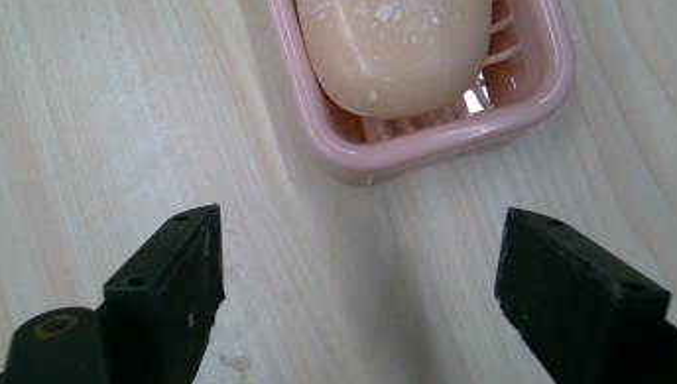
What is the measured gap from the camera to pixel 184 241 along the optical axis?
0.079m

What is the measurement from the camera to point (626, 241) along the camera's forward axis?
158 millimetres

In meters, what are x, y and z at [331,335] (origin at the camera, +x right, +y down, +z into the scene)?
(-0.003, 0.053, 0.158)

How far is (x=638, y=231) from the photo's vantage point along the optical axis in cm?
15.8

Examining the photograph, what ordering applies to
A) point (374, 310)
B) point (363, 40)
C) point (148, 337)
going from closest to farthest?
point (148, 337) < point (363, 40) < point (374, 310)

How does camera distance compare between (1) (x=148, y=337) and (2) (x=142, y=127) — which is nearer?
(1) (x=148, y=337)

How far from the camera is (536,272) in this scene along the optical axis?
0.280ft

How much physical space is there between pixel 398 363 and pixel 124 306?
0.117 m

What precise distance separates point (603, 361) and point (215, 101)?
14.5cm

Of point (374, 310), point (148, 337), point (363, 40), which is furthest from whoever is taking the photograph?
point (374, 310)

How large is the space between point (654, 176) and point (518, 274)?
105 mm

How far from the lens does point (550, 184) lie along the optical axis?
0.525ft

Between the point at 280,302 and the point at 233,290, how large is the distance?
19 millimetres

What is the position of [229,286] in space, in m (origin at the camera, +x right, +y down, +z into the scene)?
(-0.042, 0.036, 0.160)

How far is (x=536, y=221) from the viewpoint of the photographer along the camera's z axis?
88 mm

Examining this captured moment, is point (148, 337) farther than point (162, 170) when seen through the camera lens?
No

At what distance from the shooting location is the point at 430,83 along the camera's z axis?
0.123 m

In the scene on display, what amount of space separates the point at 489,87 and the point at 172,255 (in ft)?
0.383

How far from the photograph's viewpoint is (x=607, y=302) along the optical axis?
0.067 meters

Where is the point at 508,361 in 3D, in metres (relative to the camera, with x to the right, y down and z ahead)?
(0.061, 0.061, 0.156)

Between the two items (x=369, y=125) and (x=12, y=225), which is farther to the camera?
(x=12, y=225)

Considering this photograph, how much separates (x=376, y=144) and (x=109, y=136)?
108 mm

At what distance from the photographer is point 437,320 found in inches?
6.19
